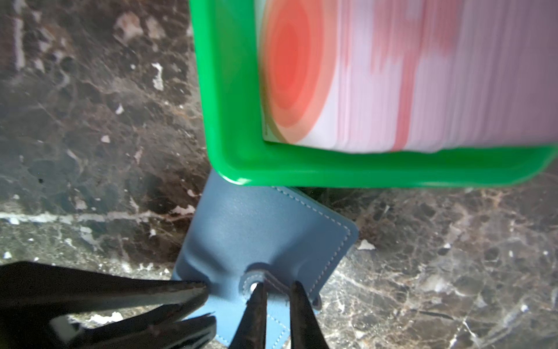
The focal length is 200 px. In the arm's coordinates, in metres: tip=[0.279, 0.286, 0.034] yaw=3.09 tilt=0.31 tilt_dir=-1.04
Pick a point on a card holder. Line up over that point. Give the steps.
Card holder: pixel (262, 229)
Going straight down, the gripper lands at: (277, 289)
Offset right in the picture ~ -0.008 m
Offset up in the picture ~ 0.028 m
Picture right, in the arm's axes = (cos(yaw), sin(yaw)) = (cos(3.09), sin(3.09)) = (-0.999, 0.052)
Picture up, in the arm's axes = (-sin(yaw), cos(yaw)) = (-0.052, -0.999)
Move = offset right * picture right + offset up * picture up = -0.008 * (-0.999, 0.052) + 0.028 * (-0.052, -0.999) = (0.007, -0.028) m
New position = tip + move = (0.279, 0.286) + (0.007, -0.028) = (0.286, 0.258) m
Distance to move = sqrt(0.007**2 + (-0.028)**2) = 0.029 m
Lined up to begin with (within 0.02 m)? 0.029 >= 0.02, so no
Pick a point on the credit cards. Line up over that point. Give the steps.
Credit cards: pixel (393, 75)
Going straight down, the gripper lands at: (277, 289)
Offset right in the picture ~ 0.032 m
Offset up in the picture ~ 0.083 m
Picture right, in the arm's axes = (cos(yaw), sin(yaw)) = (cos(3.09), sin(3.09)) = (-0.999, 0.052)
Picture up, in the arm's axes = (-sin(yaw), cos(yaw)) = (-0.052, -0.999)
Move = offset right * picture right + offset up * picture up = 0.032 * (-0.999, 0.052) + 0.083 * (-0.052, -0.999) = (-0.036, -0.081) m
New position = tip + move = (0.279, 0.286) + (-0.036, -0.081) = (0.243, 0.205) m
Distance to move = sqrt((-0.036)**2 + (-0.081)**2) = 0.089 m
Lined up to begin with (within 0.02 m)? 0.089 >= 0.02, so no
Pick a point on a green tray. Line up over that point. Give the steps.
Green tray: pixel (229, 91)
Going straight down, the gripper lands at: (277, 289)
Offset right in the picture ~ -0.015 m
Offset up in the picture ~ 0.083 m
Picture right, in the arm's axes = (cos(yaw), sin(yaw)) = (cos(3.09), sin(3.09)) = (-0.999, 0.052)
Picture up, in the arm's axes = (-sin(yaw), cos(yaw)) = (-0.052, -0.999)
Move = offset right * picture right + offset up * picture up = -0.015 * (-0.999, 0.052) + 0.083 * (-0.052, -0.999) = (0.011, -0.084) m
New position = tip + move = (0.279, 0.286) + (0.011, -0.084) = (0.290, 0.202) m
Distance to move = sqrt(0.011**2 + (-0.084)**2) = 0.085 m
Lined up to begin with (within 0.02 m)? 0.085 >= 0.02, so no
